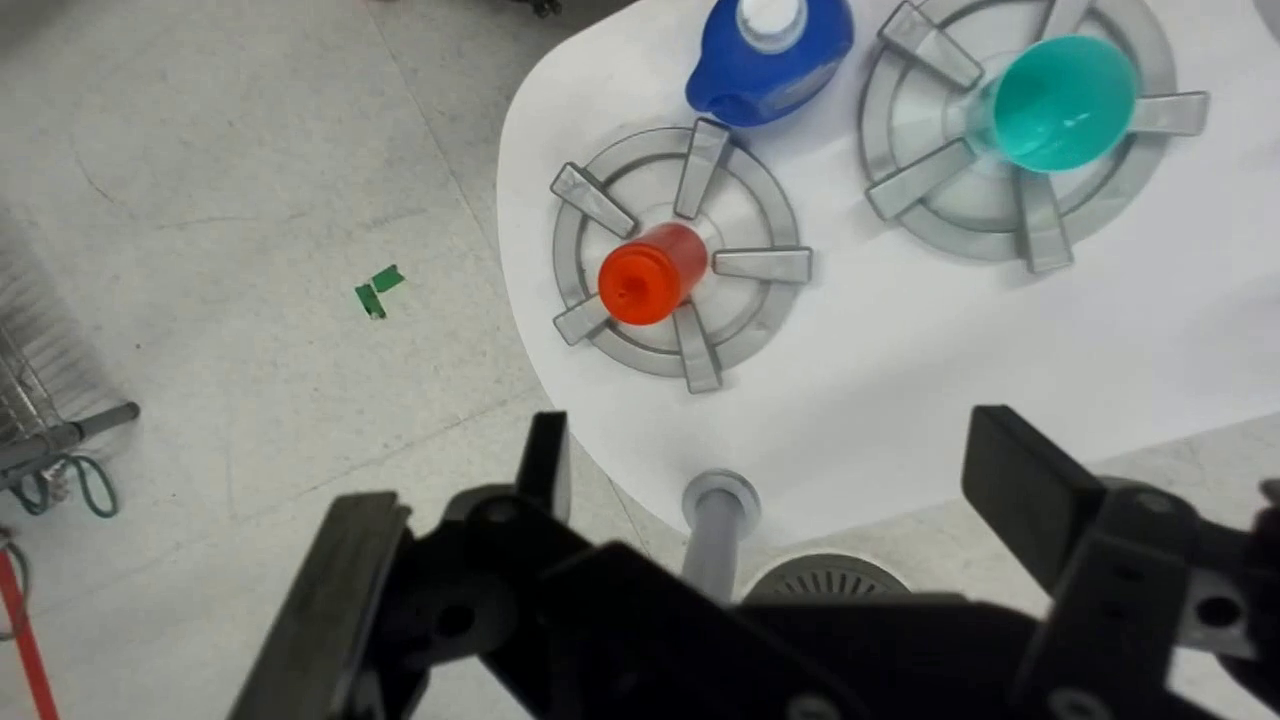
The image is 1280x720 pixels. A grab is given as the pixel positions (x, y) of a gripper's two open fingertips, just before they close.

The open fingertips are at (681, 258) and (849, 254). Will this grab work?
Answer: No

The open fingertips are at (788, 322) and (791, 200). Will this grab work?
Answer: Yes

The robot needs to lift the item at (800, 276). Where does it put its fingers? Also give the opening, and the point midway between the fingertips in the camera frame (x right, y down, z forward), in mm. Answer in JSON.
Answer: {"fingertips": [[778, 223], [785, 302]], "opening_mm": 40, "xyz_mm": [73, -50, 371]}

